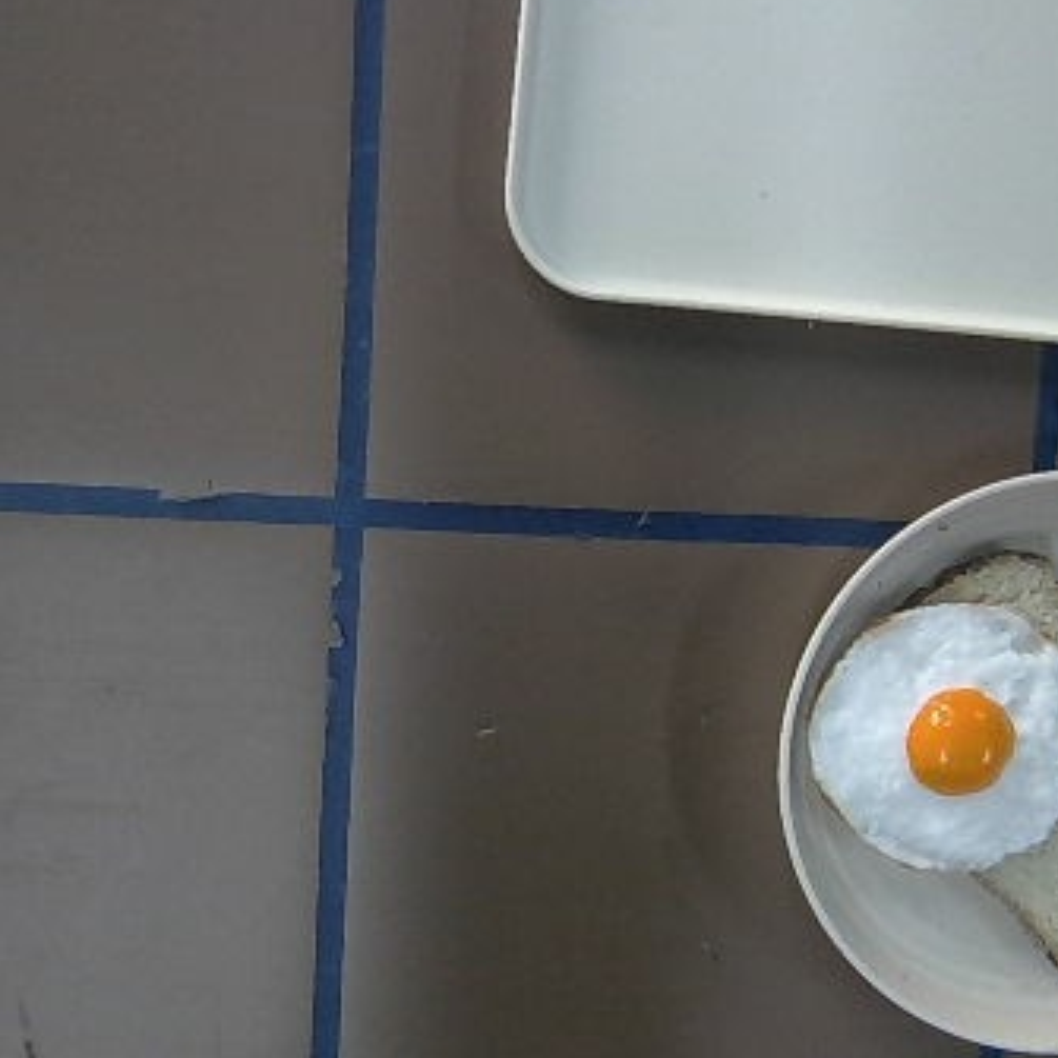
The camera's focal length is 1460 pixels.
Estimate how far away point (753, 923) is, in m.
0.520
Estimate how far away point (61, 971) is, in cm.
51.2
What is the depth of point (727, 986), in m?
0.522
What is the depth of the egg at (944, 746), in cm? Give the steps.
Real size ≈ 8.7 cm
Edges: (944, 607), (944, 866)
Size in pixels = 866 - 607 = 259 px
Distance from the camera = focal length * real size / size in pixels = 1460 * 8.7 / 259 = 49.0 cm
